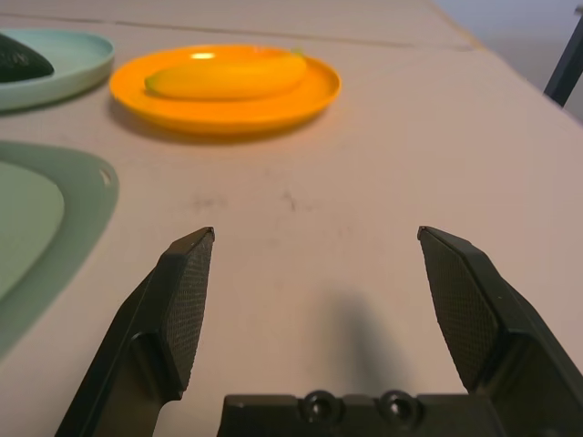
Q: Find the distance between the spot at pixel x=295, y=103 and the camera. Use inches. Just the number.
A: 12.1
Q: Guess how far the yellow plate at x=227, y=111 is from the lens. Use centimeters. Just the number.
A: 29.5
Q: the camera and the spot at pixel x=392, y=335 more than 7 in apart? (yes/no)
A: no
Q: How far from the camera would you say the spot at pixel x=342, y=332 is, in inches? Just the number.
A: 5.7
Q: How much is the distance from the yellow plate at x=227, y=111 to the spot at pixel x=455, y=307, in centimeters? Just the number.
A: 24.5
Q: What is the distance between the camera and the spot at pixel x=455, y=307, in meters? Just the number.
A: 0.100
